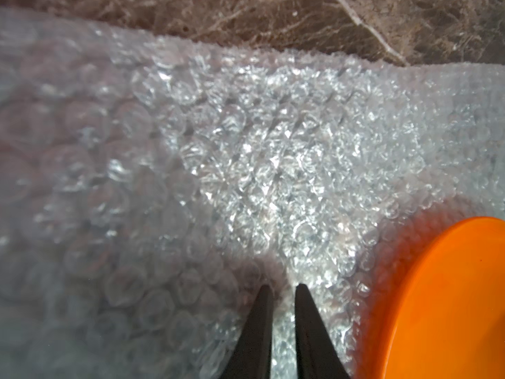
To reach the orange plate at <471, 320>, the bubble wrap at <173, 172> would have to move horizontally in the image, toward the right.
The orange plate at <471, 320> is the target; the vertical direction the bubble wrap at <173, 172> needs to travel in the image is down.
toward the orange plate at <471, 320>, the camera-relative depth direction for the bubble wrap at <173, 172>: farther
